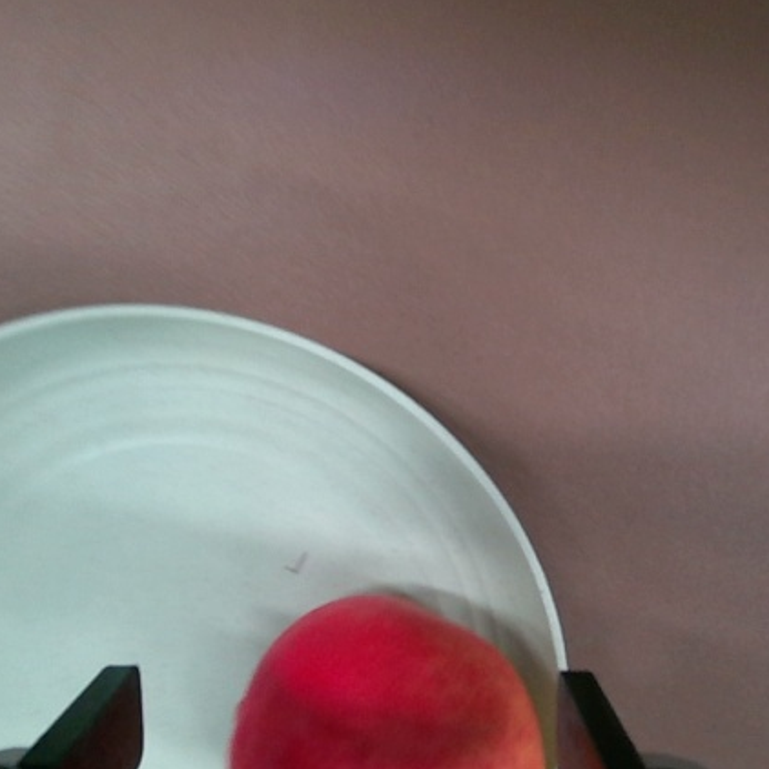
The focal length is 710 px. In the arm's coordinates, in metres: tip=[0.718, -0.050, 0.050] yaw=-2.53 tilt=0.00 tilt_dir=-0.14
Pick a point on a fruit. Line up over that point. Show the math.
Fruit: pixel (387, 737)
Spot straight below the gripper: (355, 685)
Error right in the image: about 0.007 m
Error up in the image: about -0.005 m
Image right, in the arm's axes = (cos(yaw), sin(yaw)) = (cos(-2.53), sin(-2.53)) = (-0.819, -0.574)
Image up, in the arm's axes = (-sin(yaw), cos(yaw)) = (0.574, -0.819)
Move = error right * image right + error up * image up = 0.007 * (-0.819, -0.574) + (-0.005) * (0.574, -0.819) = (-0.009, 0.000) m
Target = tip + move = (0.718, -0.050) + (-0.009, 0.000) = (0.709, -0.050) m
Length of the move = sqrt((-0.009)^2 + 0.000^2) = 0.009 m
Already lined up (within 0.02 m)? 0.009 < 0.02, so yes
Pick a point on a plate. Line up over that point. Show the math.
Plate: pixel (86, 518)
Spot straight below the gripper: (355, 685)
Error right in the image: about -0.082 m
Error up in the image: about 0.029 m
Image right, in the arm's axes = (cos(yaw), sin(yaw)) = (cos(-2.53), sin(-2.53)) = (-0.819, -0.574)
Image up, in the arm's axes = (-sin(yaw), cos(yaw)) = (0.574, -0.819)
Move = error right * image right + error up * image up = -0.082 * (-0.819, -0.574) + 0.029 * (0.574, -0.819) = (0.084, 0.023) m
Target = tip + move = (0.718, -0.050) + (0.084, 0.023) = (0.802, -0.027) m
Length of the move = sqrt(0.084^2 + 0.023^2) = 0.087 m
Already lined up (within 0.02 m)? 0.087 >= 0.02, so no
